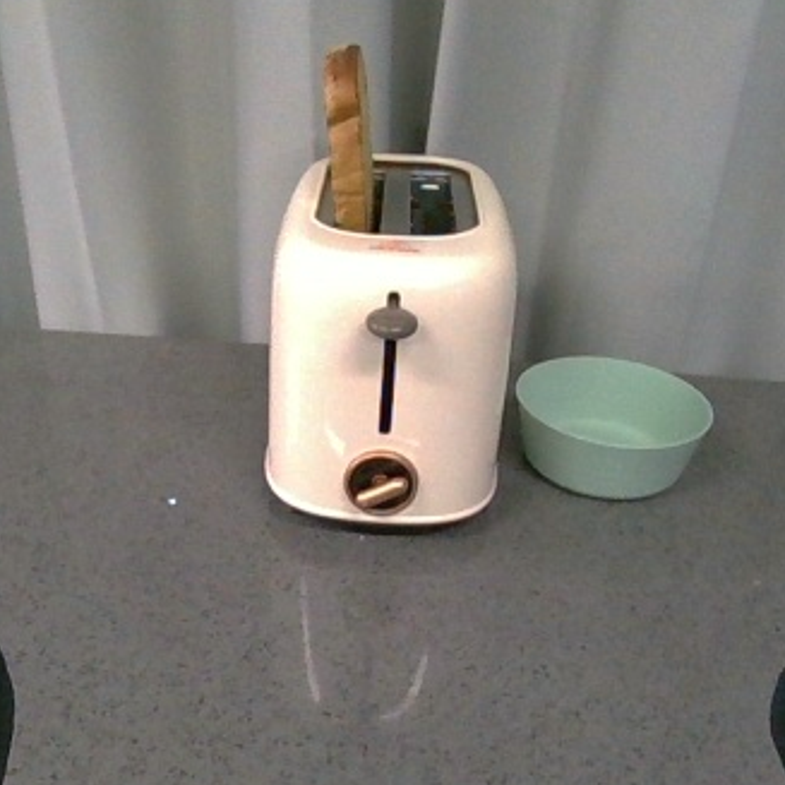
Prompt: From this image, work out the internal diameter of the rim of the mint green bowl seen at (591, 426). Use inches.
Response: About 4.9 in.

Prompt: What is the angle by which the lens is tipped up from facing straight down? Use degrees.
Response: About 64 deg.

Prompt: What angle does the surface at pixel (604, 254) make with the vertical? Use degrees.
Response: About 4 deg.

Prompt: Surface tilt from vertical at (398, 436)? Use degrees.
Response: About 2 deg.

